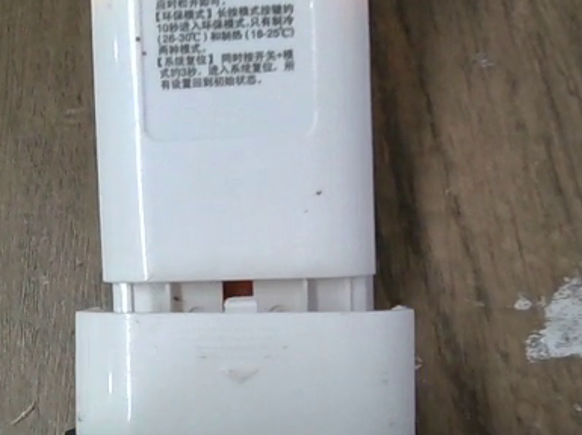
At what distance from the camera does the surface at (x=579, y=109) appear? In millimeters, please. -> 146mm
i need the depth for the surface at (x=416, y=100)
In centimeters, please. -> 14.9cm
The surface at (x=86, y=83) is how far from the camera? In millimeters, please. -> 155mm
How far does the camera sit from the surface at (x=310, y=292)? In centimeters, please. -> 9.8cm
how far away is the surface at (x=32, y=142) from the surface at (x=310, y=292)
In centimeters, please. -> 9.3cm
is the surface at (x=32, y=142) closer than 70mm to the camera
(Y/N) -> N
